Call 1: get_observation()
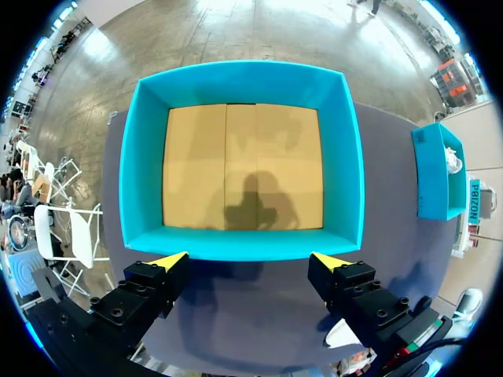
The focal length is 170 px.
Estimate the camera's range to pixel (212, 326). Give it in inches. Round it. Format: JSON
{"estimate_in": 13}
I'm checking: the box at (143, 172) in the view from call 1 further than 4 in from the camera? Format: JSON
{"estimate": true}
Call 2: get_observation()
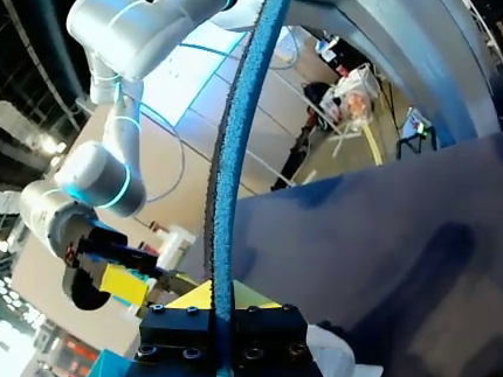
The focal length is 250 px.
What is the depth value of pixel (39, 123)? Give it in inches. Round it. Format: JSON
{"estimate_in": 161}
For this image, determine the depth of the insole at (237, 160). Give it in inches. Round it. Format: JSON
{"estimate_in": 3}
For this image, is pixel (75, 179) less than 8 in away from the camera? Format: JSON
{"estimate": false}
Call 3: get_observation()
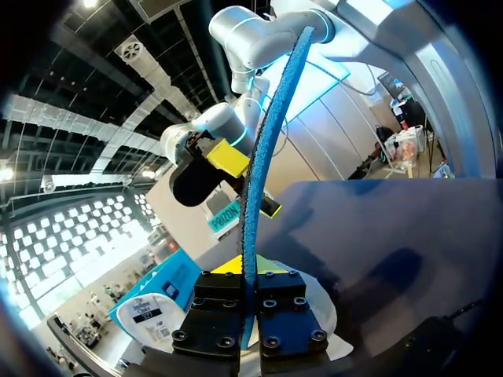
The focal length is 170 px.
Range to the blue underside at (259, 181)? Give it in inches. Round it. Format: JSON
{"estimate_in": 3}
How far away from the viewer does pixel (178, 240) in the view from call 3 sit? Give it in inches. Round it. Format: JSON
{"estimate_in": 99}
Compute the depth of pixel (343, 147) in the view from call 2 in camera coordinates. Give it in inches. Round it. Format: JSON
{"estimate_in": 79}
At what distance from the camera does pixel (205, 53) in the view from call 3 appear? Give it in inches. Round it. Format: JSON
{"estimate_in": 130}
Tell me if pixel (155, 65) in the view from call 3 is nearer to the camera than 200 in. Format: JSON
{"estimate": true}
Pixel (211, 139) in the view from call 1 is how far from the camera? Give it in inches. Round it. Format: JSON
{"estimate_in": 13}
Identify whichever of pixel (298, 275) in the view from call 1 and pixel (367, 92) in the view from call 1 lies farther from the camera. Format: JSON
{"estimate": "pixel (367, 92) in the view from call 1"}
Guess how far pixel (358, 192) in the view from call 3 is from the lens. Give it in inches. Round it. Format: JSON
{"estimate_in": 14}
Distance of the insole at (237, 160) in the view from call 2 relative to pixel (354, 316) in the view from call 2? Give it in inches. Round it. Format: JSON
{"estimate_in": 10}
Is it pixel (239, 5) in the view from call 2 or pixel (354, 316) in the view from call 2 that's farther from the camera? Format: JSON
{"estimate": "pixel (239, 5) in the view from call 2"}
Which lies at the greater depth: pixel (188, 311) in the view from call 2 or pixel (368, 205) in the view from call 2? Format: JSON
{"estimate": "pixel (368, 205) in the view from call 2"}
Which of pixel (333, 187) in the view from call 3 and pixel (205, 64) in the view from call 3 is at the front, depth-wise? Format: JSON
{"estimate": "pixel (333, 187) in the view from call 3"}
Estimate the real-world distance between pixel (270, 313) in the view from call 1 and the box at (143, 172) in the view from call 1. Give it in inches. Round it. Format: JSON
{"estimate_in": 17}
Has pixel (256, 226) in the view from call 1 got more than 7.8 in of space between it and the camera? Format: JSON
{"estimate": true}
